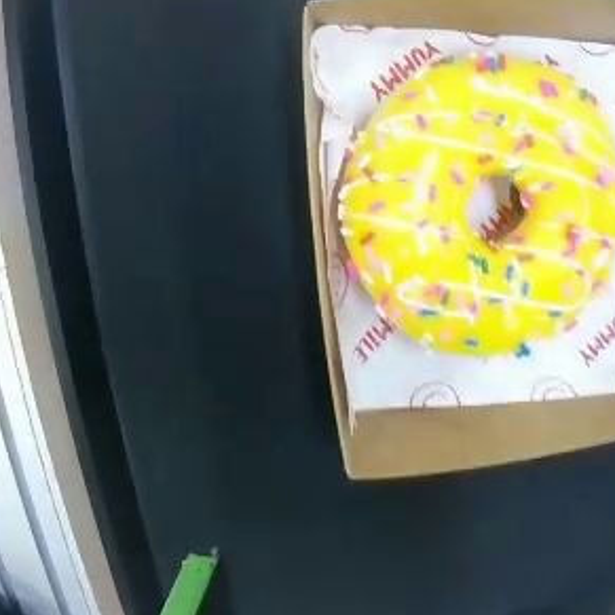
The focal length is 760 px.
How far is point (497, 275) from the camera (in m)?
0.224
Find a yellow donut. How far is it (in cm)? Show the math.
Position in the image: (478, 117)
Edge pixels: (483, 58), (483, 353)
Size in the image = 353 - 58 = 295 px
Actual size ≈ 8.8 cm
Depth = focal length · actual size / size in the image = 760 · 8.8 / 295 = 22.7 cm
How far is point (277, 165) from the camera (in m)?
0.239
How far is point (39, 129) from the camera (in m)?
0.209
